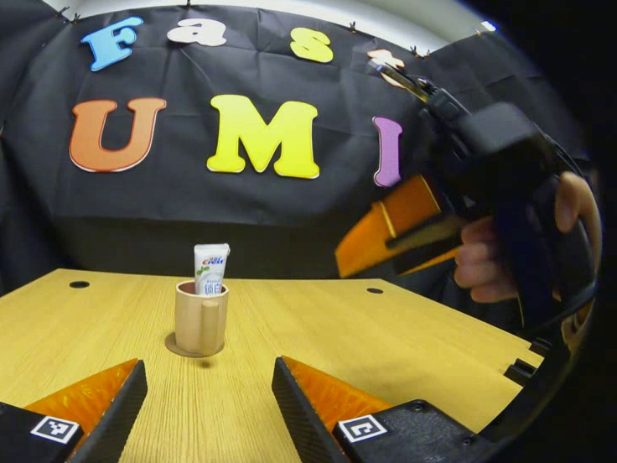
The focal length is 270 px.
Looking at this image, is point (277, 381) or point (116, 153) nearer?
point (277, 381)

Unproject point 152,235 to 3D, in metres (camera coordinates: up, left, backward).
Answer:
(-0.005, 0.407, -0.619)

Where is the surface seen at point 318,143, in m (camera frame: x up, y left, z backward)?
(0.314, -0.048, -0.826)

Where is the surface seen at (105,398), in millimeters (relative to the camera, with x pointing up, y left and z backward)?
(-82, 79, -67)

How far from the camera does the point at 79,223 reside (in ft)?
1.691

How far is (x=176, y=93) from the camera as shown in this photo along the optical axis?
643 millimetres

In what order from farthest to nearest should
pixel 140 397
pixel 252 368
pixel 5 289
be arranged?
pixel 5 289
pixel 252 368
pixel 140 397

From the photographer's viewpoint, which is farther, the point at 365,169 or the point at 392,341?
the point at 365,169

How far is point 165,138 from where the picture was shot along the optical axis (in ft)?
2.069

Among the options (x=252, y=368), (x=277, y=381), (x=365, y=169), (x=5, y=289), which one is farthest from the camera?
(x=365, y=169)

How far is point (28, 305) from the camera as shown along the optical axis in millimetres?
266

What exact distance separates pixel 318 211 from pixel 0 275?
997 millimetres

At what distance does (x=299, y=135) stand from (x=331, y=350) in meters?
0.684

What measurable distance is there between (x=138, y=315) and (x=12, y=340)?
0.771 feet

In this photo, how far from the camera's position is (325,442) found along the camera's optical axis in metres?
0.066

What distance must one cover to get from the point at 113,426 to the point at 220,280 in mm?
278

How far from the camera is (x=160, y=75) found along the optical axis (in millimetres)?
618

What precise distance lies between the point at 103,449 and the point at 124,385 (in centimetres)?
4.5

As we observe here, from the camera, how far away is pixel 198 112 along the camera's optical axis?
674 mm

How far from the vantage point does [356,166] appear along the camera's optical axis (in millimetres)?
861

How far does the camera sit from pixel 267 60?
0.776 meters

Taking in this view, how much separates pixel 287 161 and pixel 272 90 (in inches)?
11.35
